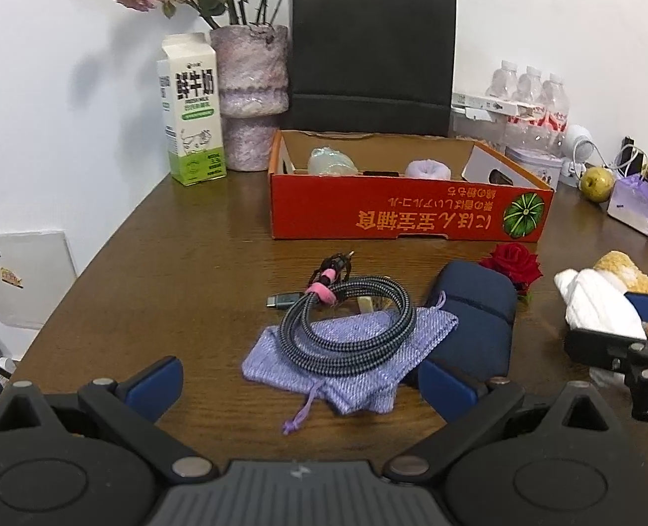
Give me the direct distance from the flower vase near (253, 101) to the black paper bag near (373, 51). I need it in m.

Somewhere around 0.199 meters.

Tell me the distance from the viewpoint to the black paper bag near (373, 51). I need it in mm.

Depth: 498 millimeters.

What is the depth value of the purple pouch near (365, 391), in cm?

Approximately 19.7 centimeters.

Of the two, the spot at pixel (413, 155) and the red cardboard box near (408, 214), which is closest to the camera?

The red cardboard box near (408, 214), by the look of it.

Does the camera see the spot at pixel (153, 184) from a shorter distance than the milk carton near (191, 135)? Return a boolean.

false

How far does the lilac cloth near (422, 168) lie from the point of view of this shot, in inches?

Around 17.8 inches.

